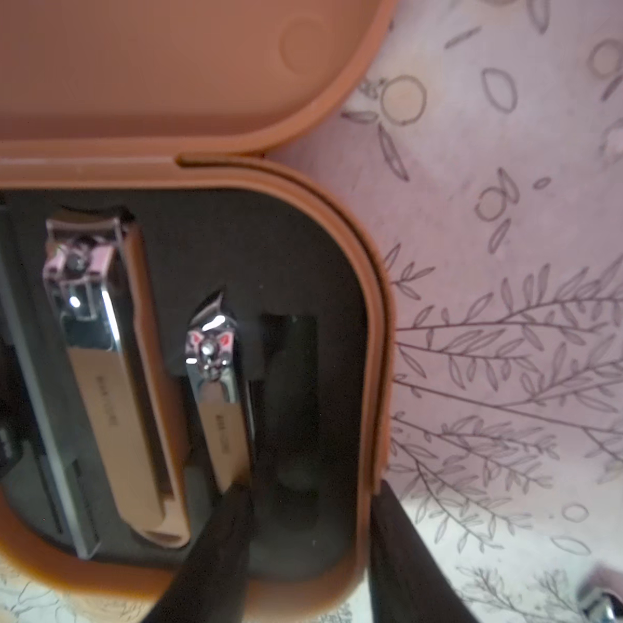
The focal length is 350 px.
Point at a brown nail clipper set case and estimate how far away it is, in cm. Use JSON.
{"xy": [101, 111], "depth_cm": 7.0}
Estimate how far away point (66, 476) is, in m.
0.09
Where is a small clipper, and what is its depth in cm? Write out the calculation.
Pixel: (212, 370)
Edges: (193, 396), (242, 388)
Size in pixels = √((242 − 193)² + (396 − 388)²) = 50 px
Actual size ≈ 1.1 cm
Distance = focal length × actual size / size in pixels = 350 × 1.1 / 50 = 7.7 cm
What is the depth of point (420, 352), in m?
0.09
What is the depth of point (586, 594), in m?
0.10
